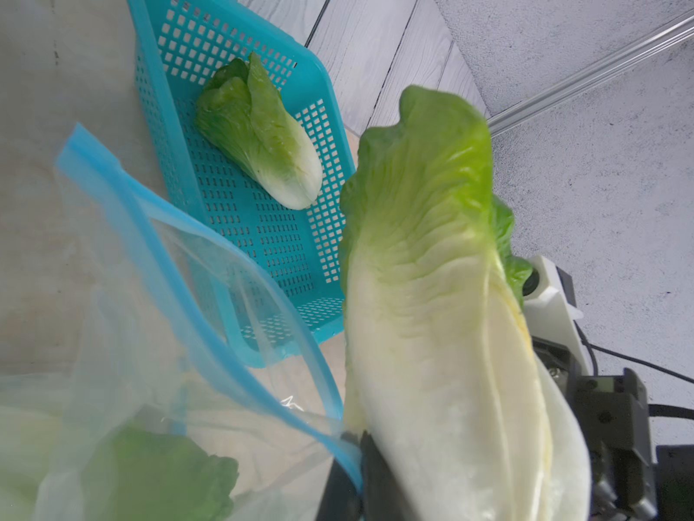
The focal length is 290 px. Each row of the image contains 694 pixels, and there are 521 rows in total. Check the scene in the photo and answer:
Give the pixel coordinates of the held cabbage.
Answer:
[442,293]

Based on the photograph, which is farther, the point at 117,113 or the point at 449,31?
the point at 449,31

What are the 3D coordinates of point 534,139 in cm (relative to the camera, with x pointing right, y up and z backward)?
(43.7, 26.2, -68.7)

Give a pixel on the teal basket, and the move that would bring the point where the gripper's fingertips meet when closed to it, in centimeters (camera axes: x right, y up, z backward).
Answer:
(329, 113), offset (-2.4, 24.8, -32.9)

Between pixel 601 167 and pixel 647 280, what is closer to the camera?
pixel 647 280

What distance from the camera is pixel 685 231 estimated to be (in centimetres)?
51.7

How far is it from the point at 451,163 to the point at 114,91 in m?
0.367

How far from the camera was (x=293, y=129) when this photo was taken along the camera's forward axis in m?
0.349

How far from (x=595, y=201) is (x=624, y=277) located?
0.155 metres

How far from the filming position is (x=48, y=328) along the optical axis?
22.5 centimetres

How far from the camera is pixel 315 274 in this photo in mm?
448

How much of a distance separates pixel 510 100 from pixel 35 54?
778 mm

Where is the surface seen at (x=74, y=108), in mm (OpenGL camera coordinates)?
(-247, 128, -274)

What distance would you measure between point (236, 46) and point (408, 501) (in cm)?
40.8

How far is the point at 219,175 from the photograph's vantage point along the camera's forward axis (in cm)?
35.9

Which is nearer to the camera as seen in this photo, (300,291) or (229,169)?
(229,169)

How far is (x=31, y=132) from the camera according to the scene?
9.73 inches

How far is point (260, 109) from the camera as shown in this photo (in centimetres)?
30.9

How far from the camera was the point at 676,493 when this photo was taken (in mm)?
148
